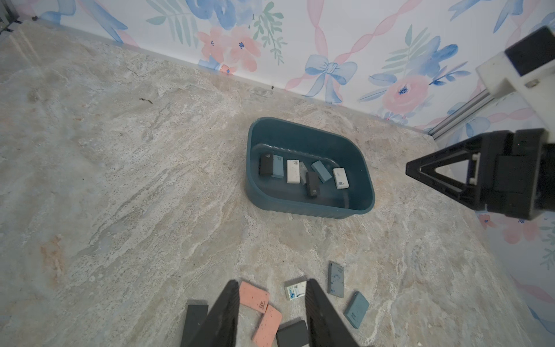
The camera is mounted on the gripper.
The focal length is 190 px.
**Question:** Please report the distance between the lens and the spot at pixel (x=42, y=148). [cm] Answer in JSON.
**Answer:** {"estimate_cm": 27.5}

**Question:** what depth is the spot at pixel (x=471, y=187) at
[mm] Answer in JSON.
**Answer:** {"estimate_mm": 183}

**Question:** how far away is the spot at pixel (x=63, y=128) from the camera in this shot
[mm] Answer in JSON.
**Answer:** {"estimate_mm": 296}

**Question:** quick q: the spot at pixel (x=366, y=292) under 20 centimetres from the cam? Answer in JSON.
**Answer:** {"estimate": false}

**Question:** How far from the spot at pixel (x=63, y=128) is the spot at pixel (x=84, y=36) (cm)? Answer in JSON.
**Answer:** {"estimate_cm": 24.0}

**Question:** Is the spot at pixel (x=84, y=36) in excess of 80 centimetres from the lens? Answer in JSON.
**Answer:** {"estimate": false}

